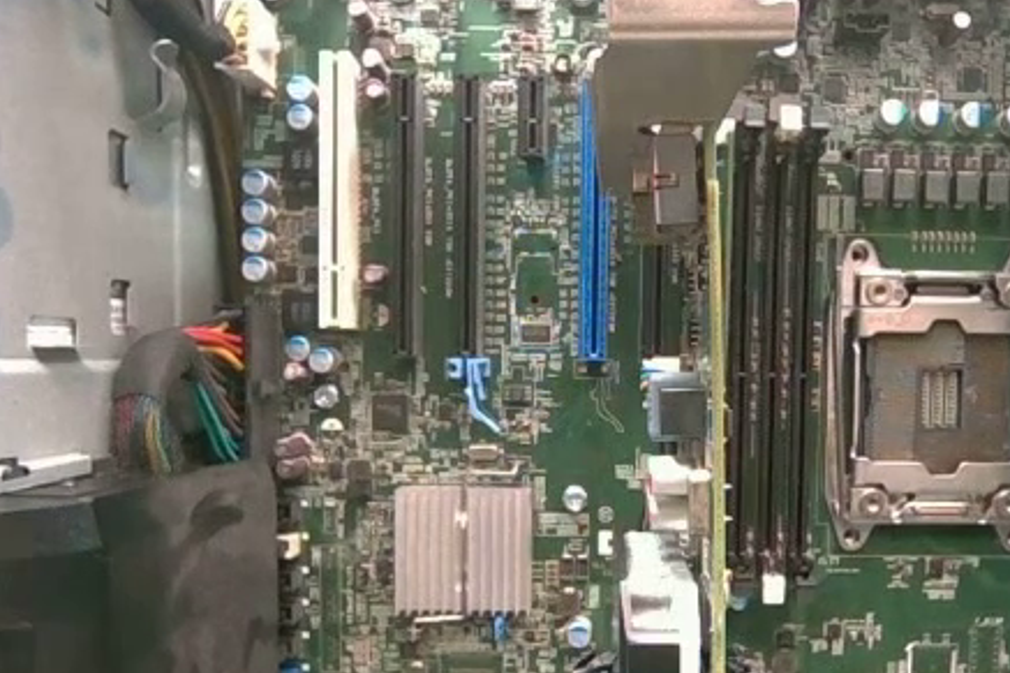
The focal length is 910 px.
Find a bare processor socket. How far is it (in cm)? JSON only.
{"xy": [946, 394], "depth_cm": 30.2}
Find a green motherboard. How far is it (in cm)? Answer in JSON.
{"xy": [465, 341], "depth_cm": 29.8}
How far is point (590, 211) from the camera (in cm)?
29.4
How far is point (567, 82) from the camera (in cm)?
29.5
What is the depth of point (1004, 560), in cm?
30.9
